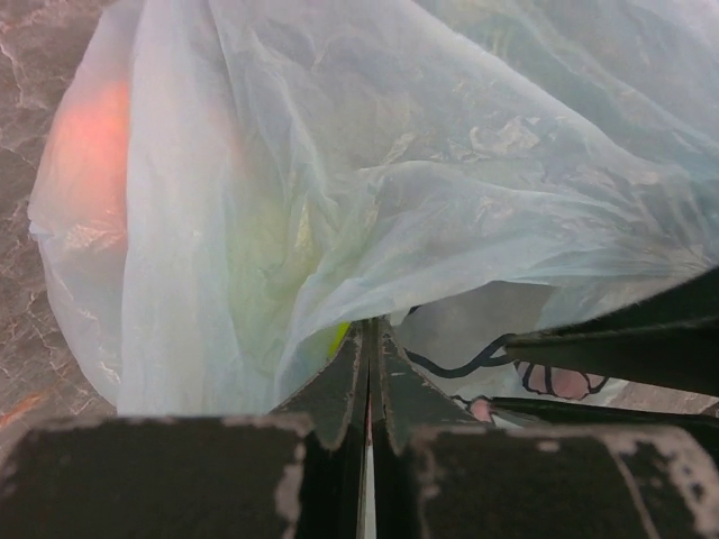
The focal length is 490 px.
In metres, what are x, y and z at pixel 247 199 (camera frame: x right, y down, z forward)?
(-0.043, -0.027, 0.190)

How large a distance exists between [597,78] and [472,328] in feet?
0.48

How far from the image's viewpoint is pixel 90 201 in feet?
0.67

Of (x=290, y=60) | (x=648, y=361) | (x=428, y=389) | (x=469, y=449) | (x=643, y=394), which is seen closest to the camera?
(x=469, y=449)

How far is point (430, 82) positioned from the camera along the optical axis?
19.4cm

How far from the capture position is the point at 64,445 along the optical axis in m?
0.03

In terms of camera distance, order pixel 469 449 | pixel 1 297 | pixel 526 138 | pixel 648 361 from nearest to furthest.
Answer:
pixel 469 449 → pixel 648 361 → pixel 526 138 → pixel 1 297

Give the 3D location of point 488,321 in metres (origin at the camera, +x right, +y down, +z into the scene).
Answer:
(0.076, 0.031, 0.283)

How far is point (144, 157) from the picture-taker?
0.19m

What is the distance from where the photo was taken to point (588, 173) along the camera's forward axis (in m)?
0.18

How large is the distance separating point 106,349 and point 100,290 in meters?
0.02

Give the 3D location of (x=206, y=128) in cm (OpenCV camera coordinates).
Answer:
(-6.2, -5.8, 20.1)

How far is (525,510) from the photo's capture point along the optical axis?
29 mm

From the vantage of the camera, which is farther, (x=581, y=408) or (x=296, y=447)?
(x=581, y=408)

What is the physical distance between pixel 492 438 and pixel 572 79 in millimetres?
208

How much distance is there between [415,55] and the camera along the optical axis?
0.20 m

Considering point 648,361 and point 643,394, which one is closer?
point 648,361

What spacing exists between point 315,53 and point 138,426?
19.6 centimetres

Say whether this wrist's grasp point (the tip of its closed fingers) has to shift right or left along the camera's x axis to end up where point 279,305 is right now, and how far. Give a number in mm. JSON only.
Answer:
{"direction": "left", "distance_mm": 32}

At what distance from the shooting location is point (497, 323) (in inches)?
11.14

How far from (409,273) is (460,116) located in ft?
0.24

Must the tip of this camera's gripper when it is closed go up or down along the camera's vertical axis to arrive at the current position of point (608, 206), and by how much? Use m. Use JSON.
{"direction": "up", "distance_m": 0.042}

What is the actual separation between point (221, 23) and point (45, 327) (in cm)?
16.8

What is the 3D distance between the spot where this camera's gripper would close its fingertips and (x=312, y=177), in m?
0.07

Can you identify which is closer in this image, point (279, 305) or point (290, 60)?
point (279, 305)

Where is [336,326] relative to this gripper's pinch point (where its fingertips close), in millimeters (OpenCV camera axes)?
(-10, -2, -2)

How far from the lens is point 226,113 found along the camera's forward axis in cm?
20.4
